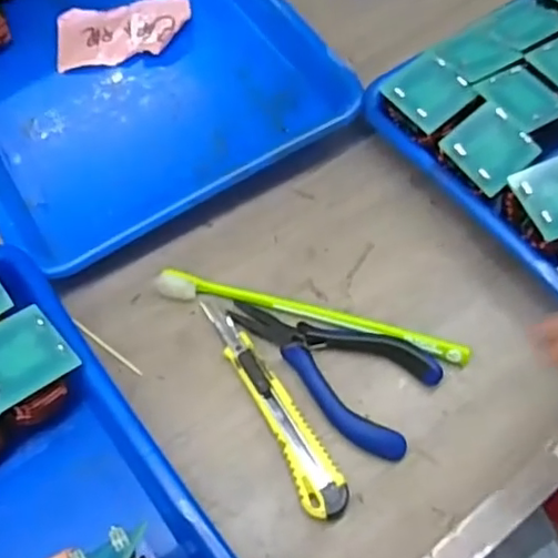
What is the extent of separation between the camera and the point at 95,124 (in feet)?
1.56

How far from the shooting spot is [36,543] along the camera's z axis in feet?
1.11

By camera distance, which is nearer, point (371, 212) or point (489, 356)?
point (489, 356)

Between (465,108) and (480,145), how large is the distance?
3.8 cm

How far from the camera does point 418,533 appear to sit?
341mm

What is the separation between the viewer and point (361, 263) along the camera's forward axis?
41.8cm

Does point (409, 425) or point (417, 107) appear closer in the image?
point (409, 425)

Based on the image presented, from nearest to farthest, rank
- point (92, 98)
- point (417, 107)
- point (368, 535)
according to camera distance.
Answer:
point (368, 535) < point (417, 107) < point (92, 98)

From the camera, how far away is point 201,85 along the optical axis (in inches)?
18.92

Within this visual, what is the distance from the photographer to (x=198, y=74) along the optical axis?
486mm

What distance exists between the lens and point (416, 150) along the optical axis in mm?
424

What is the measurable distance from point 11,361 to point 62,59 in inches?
10.73

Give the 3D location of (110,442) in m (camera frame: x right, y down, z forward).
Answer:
(-0.093, 0.089, 0.360)

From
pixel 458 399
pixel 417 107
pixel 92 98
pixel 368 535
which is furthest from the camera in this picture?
pixel 92 98

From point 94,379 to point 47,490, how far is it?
6.6 centimetres

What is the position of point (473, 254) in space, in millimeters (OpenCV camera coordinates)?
(123, -16, 421)

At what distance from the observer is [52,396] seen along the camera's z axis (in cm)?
35.0

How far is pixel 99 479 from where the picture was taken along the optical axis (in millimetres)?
353

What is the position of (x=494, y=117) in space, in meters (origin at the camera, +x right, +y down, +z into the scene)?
(0.132, -0.099, 0.404)

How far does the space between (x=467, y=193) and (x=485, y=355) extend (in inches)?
3.91

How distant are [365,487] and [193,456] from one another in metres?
0.10

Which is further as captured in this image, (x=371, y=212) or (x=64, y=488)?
(x=371, y=212)

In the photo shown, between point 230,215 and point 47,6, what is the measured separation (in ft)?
0.86
